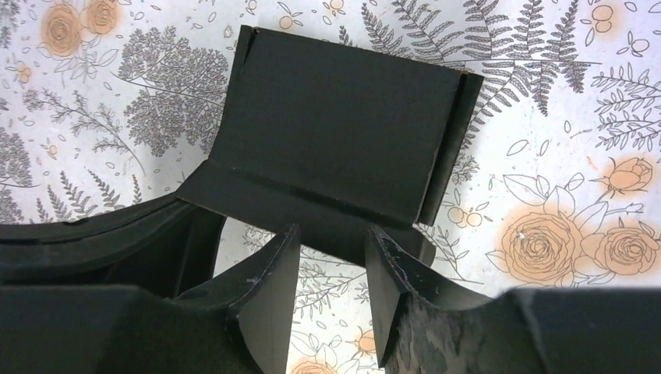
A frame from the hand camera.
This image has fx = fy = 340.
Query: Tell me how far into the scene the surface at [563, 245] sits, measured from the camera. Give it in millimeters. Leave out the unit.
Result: 184
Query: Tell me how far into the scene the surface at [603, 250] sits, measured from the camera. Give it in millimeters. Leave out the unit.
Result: 179
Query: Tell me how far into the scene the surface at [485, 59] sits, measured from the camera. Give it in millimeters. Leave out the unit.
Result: 184
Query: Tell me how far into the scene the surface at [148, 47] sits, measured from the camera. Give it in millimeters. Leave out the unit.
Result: 238
